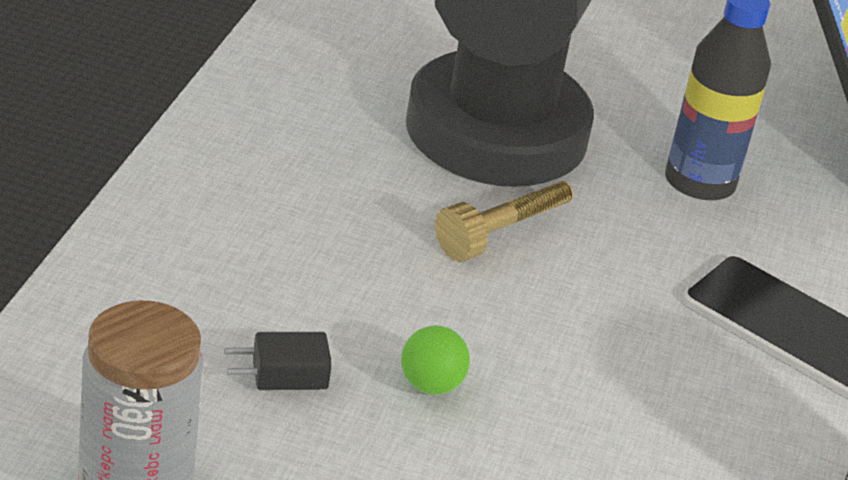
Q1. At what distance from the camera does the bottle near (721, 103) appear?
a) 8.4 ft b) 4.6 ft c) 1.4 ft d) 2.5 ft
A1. b

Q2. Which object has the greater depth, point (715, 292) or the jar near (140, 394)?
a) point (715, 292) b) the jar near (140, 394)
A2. a

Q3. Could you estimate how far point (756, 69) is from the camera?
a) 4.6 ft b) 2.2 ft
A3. a

